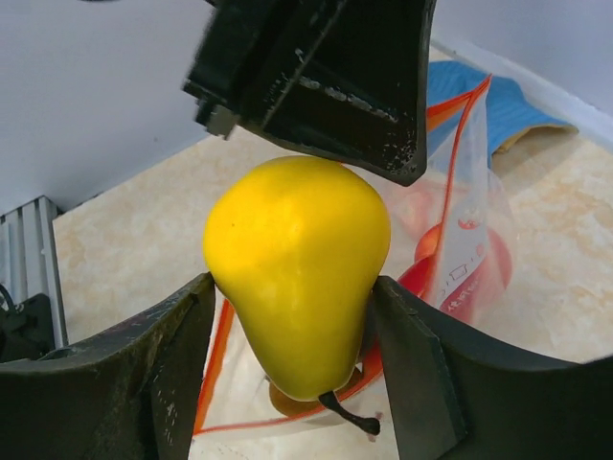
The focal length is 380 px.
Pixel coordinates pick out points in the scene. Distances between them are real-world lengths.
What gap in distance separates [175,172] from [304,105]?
1.719ft

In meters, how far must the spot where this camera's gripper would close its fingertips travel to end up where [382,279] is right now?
0.033

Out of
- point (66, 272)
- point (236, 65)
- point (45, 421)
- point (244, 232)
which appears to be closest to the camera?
point (45, 421)

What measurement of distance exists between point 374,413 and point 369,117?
31.0cm

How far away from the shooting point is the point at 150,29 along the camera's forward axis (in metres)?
0.549

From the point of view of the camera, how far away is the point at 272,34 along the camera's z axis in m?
0.097

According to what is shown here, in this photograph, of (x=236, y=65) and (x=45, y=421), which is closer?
(x=45, y=421)

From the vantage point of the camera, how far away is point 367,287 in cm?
13.4

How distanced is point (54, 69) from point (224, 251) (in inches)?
22.51

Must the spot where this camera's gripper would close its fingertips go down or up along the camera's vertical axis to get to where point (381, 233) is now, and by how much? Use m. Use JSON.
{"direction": "up", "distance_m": 0.020}

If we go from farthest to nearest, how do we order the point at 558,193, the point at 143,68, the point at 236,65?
the point at 143,68 > the point at 558,193 > the point at 236,65

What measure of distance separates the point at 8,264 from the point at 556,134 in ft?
2.650

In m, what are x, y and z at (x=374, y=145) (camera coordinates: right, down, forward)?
(0.026, -0.034, 0.145)

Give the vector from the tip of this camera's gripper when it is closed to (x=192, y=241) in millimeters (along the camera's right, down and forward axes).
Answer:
(-153, -8, 369)

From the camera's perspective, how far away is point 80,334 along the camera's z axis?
0.472 m

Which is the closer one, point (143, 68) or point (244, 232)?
point (244, 232)

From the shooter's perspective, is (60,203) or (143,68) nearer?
(143,68)

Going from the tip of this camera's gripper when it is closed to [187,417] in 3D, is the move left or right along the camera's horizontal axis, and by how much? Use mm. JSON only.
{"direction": "left", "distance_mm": 34}

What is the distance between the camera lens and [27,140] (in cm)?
57.4

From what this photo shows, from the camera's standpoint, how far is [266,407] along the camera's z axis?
37.9cm

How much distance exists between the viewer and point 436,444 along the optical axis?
9.0 cm

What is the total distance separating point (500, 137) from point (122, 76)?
543mm

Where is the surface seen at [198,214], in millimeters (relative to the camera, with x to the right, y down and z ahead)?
(-156, -27, 545)

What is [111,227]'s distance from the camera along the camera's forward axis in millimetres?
566

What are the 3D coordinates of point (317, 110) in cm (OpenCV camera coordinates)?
(0.4, -4.2, 13.0)

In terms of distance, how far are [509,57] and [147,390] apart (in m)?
0.676

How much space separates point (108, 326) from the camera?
1.546 feet
